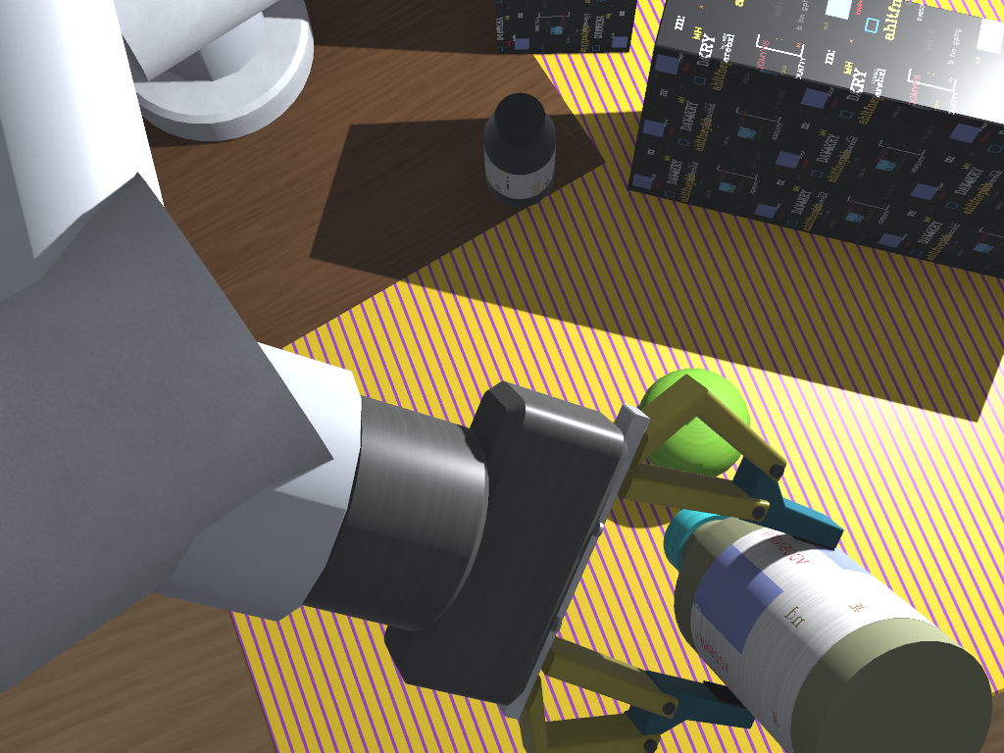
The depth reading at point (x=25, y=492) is 14.2 inches.
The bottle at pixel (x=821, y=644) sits 17.7 inches from the camera.
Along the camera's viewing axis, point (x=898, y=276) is 37.1 inches out.
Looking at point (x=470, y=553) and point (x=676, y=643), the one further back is point (x=676, y=643).
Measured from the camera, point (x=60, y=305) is 14.5 inches away.
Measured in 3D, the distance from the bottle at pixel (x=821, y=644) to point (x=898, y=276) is 21.2 inches.
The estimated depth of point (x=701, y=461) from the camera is 33.9 inches.
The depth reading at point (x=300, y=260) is 37.4 inches.
